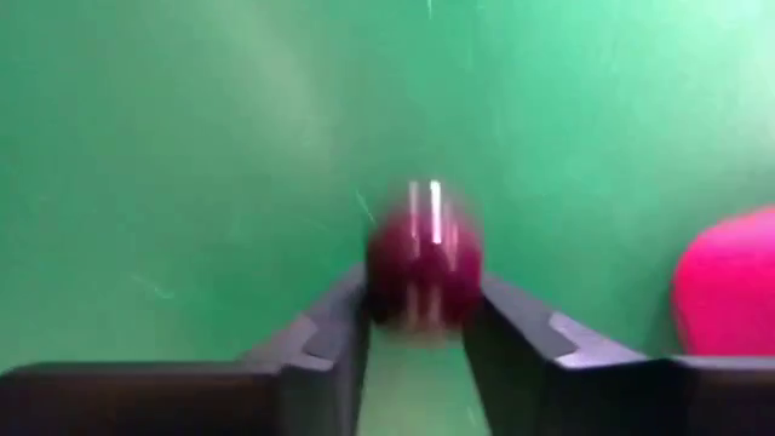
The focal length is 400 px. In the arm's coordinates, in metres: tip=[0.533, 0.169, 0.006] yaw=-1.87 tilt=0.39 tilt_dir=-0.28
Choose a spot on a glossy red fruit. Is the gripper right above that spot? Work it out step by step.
Glossy red fruit: at (422, 254)
Where the gripper would land: (425, 285)
Offset right in the picture: about -0.002 m
Offset up in the picture: about 0.010 m
Picture right, in the arm's axes = (cos(yaw), sin(yaw)) = (cos(-1.87), sin(-1.87)) = (-0.295, -0.956)
Picture up, in the arm's axes = (-sin(yaw), cos(yaw)) = (0.956, -0.295)
Move = offset right * picture right + offset up * picture up = -0.002 * (-0.295, -0.956) + 0.010 * (0.956, -0.295) = (0.010, -0.001) m
New position = tip + move = (0.533, 0.169) + (0.010, -0.001) = (0.543, 0.168) m
Distance to move = sqrt(0.010^2 + (-0.001)^2) = 0.010 m
Lined up (within 0.02 m)? 0.010 < 0.02, so yes
